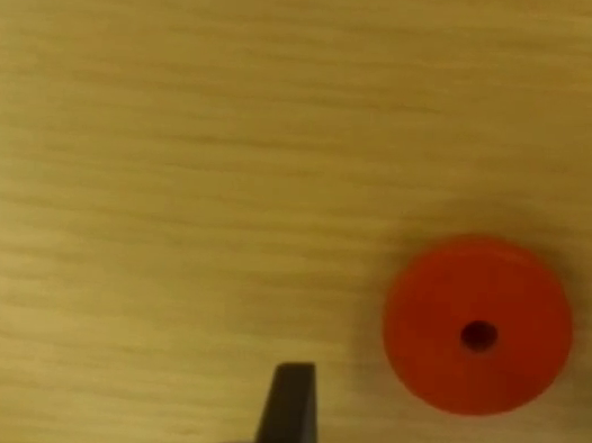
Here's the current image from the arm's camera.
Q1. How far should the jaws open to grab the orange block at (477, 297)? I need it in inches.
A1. 1.5

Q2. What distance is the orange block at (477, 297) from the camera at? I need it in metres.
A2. 0.158

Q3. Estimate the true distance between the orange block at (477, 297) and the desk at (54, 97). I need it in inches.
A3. 3.5

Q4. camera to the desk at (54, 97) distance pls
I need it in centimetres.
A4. 15.7

